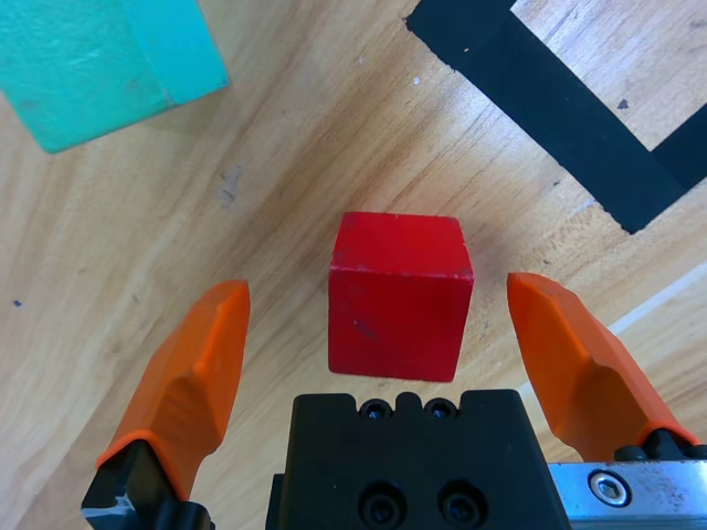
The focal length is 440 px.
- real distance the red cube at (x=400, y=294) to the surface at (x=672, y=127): 3.8 in
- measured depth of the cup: not visible
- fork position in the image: no fork visible
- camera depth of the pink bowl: pink bowl not visible
